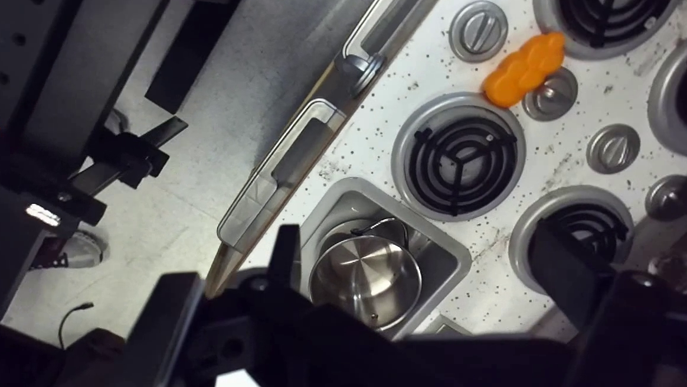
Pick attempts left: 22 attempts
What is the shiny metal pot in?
The sink.
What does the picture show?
A robot's wrist camera looks down on a speckled white kitchen counter with black coil burners, grey knobs, an orange object and a sink holding a metal pot.
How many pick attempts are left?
There are 22 attempts left.
Is the sink seen at (x=441, y=263) farther from the camera than the worktop seen at (x=424, y=70)? Reply YES or NO.
YES
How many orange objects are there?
Just one.
